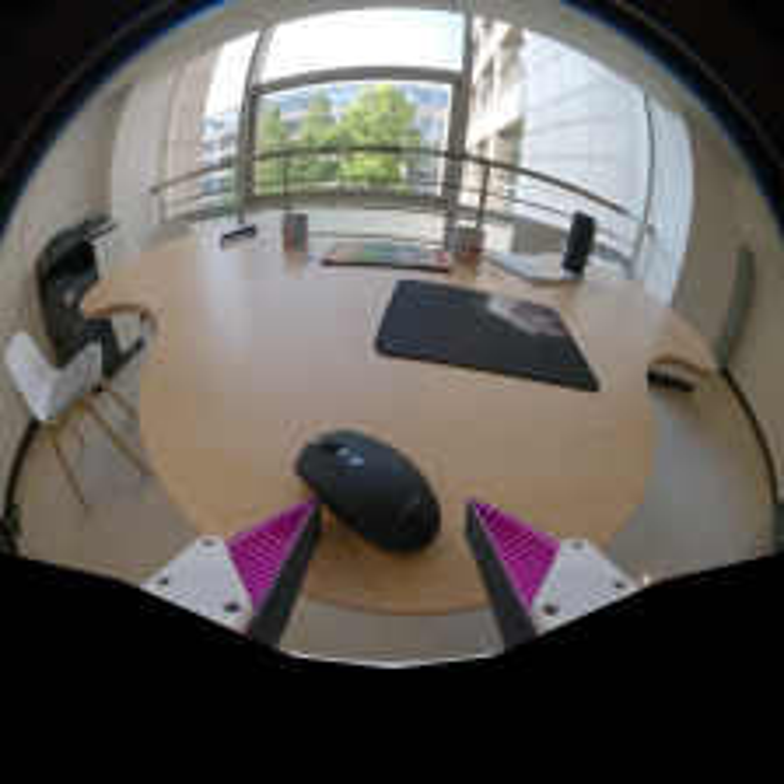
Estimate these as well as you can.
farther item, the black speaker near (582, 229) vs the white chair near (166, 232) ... the white chair
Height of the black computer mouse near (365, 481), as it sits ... 0.036m
